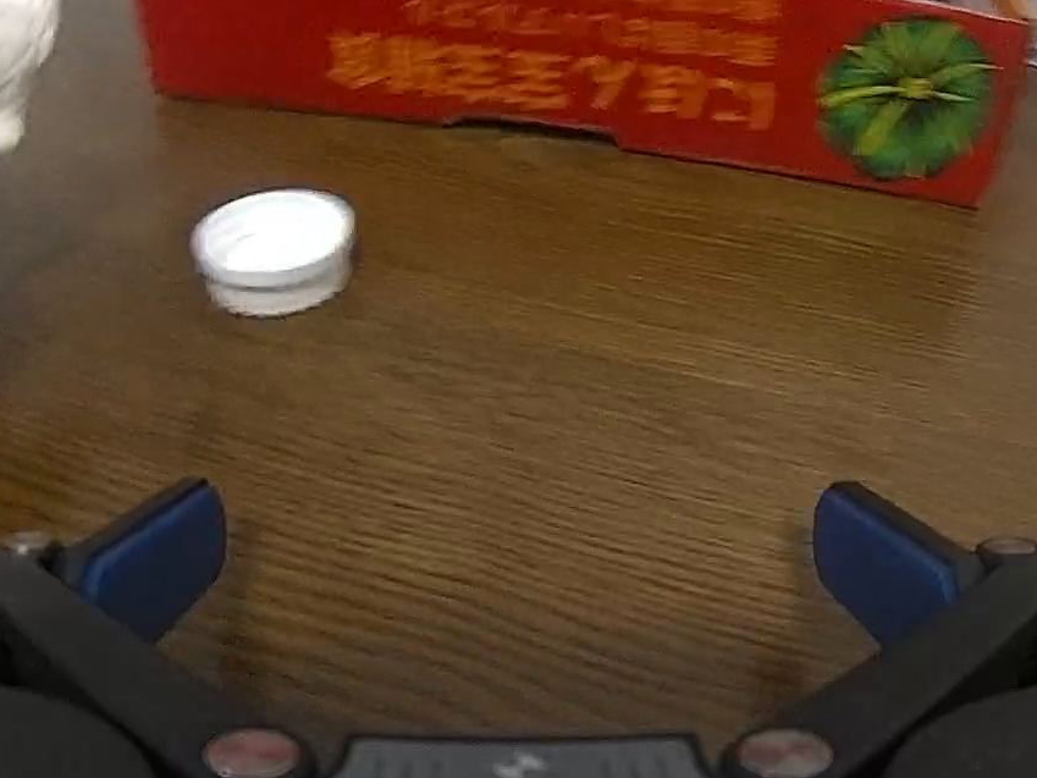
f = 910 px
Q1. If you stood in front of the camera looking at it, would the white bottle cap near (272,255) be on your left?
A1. no

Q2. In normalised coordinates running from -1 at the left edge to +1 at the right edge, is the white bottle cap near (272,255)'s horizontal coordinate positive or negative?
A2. negative

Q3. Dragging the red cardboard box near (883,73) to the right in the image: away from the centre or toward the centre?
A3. away from the centre

